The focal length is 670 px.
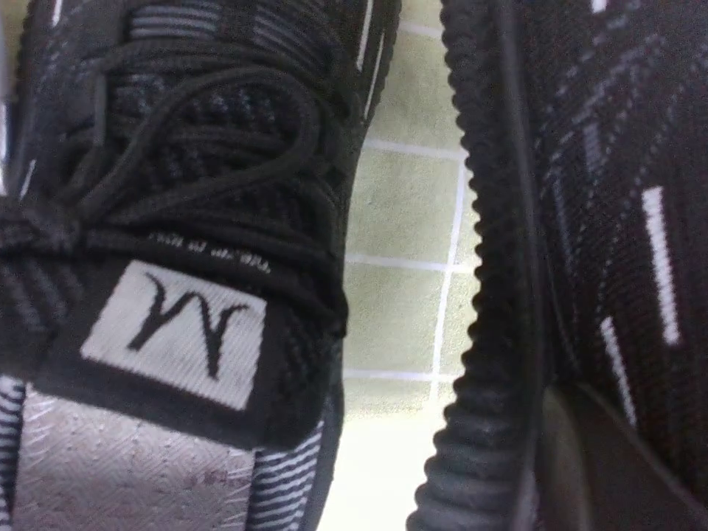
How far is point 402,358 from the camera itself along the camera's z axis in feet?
0.796

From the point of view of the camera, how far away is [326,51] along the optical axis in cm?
15.9

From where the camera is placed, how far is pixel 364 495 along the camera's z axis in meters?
0.241

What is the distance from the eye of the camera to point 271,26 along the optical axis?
15.0 centimetres

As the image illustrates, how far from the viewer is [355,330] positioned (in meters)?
0.236

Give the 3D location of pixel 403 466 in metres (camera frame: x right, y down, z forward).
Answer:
(0.018, 0.073, 0.245)

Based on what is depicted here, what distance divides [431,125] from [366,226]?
0.142 feet

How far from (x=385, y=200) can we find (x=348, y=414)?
3.02 inches

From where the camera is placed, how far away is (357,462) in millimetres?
239

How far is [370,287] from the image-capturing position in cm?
23.7

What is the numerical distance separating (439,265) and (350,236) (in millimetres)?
36

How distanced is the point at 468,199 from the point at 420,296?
0.040 m

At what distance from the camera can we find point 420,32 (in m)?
0.237

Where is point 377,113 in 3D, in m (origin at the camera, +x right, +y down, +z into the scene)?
(0.008, -0.053, 0.234)

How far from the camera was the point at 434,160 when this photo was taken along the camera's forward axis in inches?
9.54

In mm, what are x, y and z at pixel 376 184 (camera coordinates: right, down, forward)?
(8, -29, 236)
